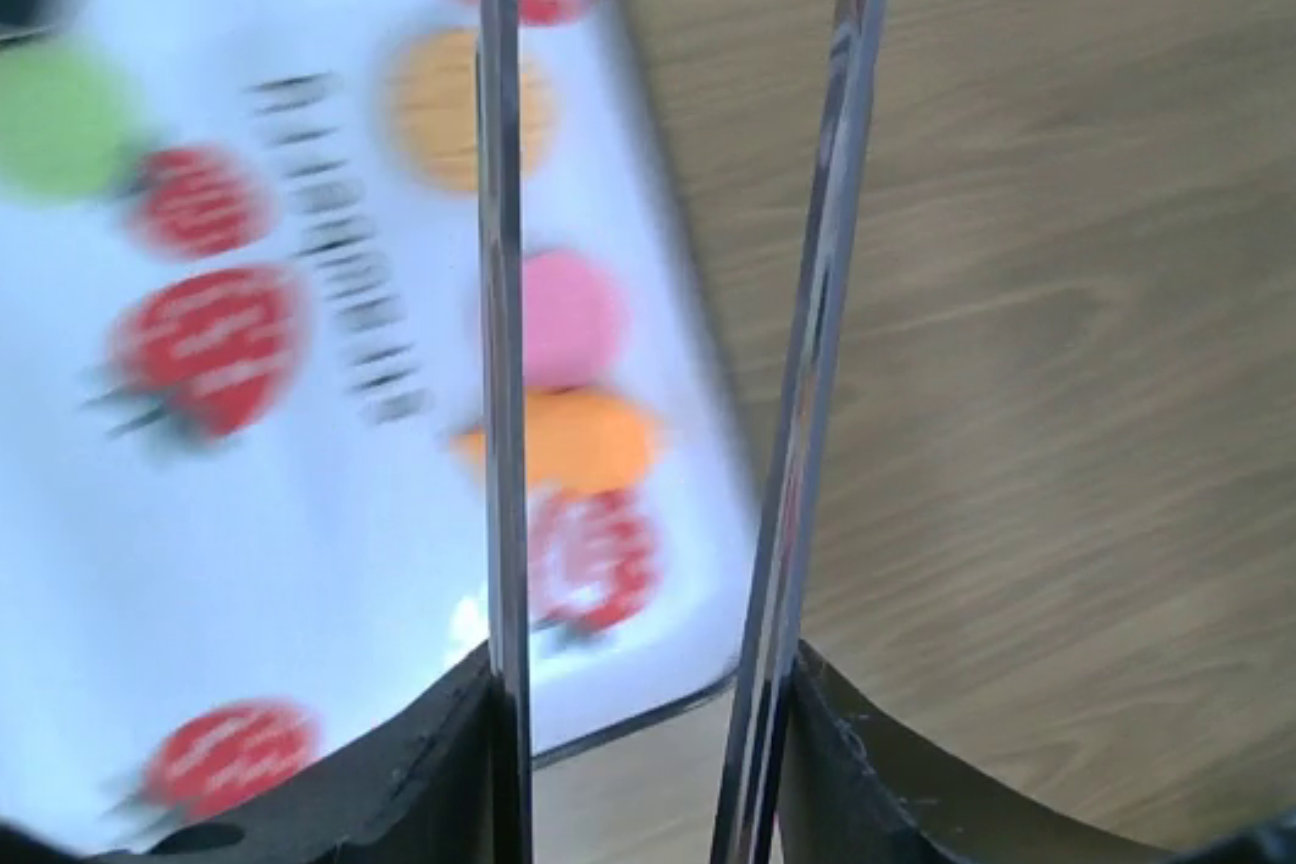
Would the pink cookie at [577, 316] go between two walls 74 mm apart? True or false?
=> True.
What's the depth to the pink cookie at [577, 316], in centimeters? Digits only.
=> 31.1
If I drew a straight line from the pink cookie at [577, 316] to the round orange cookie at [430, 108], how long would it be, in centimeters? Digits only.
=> 7.7
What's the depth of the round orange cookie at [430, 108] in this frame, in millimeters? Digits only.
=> 294
